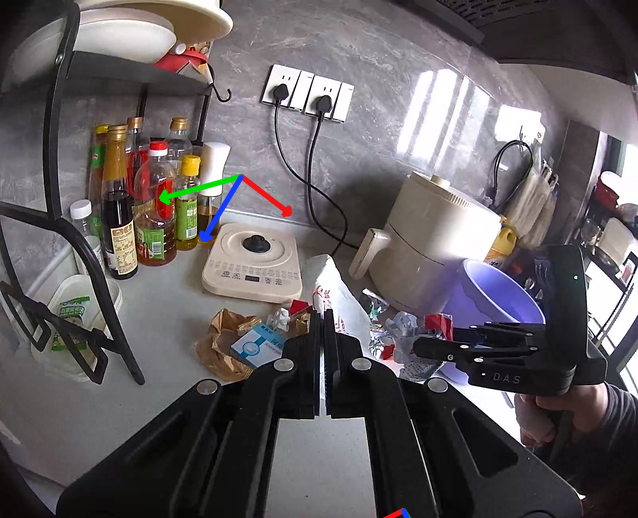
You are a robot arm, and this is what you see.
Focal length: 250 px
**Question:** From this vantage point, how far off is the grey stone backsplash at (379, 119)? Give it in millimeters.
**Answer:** approx. 470 mm

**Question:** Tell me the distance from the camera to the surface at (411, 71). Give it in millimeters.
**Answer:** approx. 408 mm

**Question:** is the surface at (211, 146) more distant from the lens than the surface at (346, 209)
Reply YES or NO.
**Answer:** NO

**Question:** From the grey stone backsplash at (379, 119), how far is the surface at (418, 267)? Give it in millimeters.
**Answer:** approx. 330 mm

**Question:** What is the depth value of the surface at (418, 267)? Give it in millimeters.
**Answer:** approx. 417 mm

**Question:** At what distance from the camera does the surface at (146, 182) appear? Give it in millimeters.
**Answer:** approx. 309 mm

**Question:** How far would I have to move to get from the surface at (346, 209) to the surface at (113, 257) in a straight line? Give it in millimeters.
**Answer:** approx. 505 mm

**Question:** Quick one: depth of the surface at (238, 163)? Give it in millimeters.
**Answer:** approx. 485 mm

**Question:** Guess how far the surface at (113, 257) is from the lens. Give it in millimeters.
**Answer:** approx. 293 mm

